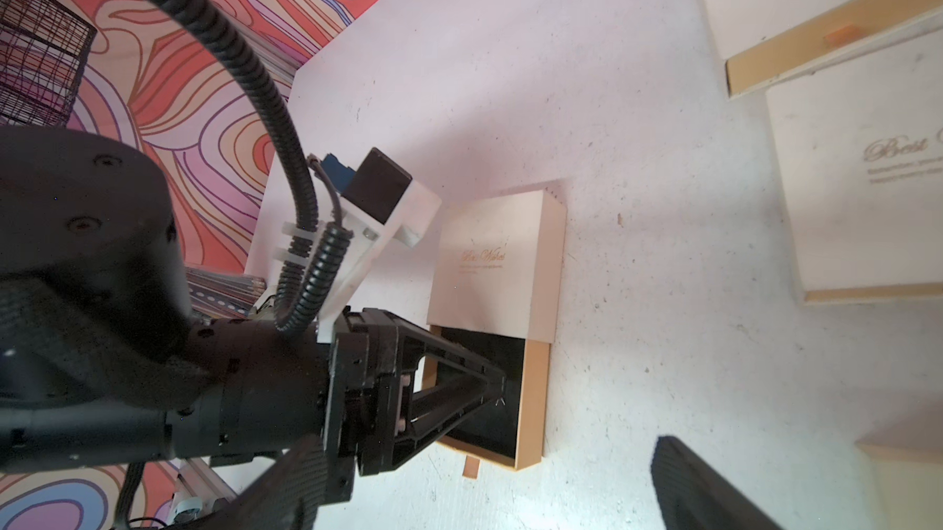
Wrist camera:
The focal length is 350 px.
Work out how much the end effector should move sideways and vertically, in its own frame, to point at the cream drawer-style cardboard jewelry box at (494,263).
right 0.002 meters; down 0.031 meters
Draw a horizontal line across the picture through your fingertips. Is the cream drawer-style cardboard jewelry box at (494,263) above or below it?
above
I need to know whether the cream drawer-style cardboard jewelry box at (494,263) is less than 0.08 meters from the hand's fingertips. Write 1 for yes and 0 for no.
0
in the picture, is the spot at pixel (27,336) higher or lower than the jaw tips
higher
